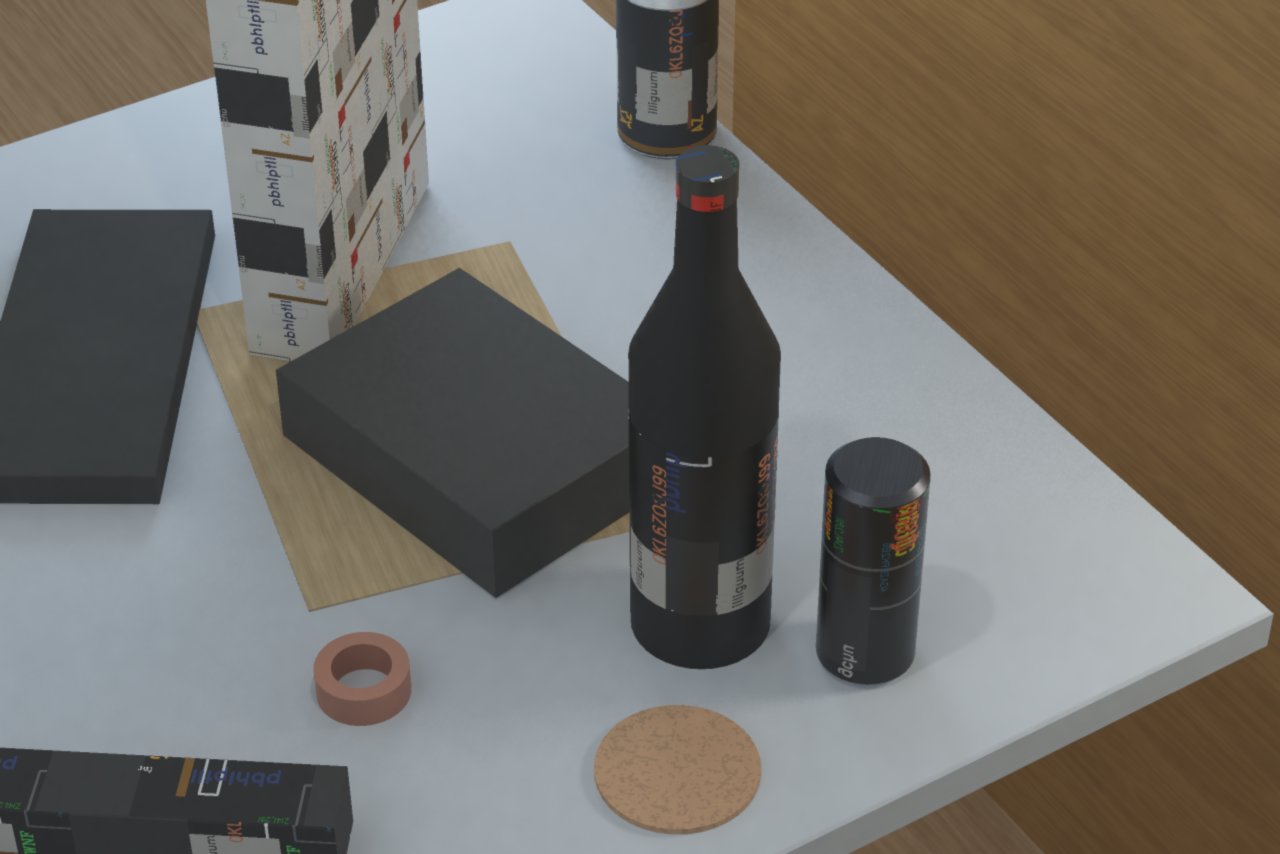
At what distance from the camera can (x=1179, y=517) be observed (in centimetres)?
186.9

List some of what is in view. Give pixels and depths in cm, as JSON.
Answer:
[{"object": "can", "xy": [871, 559], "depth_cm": 140.5}]

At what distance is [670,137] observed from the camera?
1814mm

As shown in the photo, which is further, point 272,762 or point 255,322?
point 255,322

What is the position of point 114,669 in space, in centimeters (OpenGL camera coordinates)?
(-27.9, -12.9, -148.0)

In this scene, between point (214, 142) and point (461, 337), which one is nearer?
point (461, 337)

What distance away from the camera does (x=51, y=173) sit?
1821 millimetres

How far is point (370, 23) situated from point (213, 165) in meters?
0.239

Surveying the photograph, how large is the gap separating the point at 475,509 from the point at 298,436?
158 mm

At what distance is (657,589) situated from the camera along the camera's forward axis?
1.451 metres

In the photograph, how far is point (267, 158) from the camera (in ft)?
5.162

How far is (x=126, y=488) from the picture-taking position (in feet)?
5.149

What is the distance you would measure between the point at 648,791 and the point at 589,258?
45.0cm

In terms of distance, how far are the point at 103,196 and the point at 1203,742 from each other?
2.750 feet

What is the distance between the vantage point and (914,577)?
1427 mm

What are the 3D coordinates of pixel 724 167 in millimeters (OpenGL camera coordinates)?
(40, 122, -1308)

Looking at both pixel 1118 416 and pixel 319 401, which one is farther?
pixel 1118 416

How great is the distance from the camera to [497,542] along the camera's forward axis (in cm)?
149.2
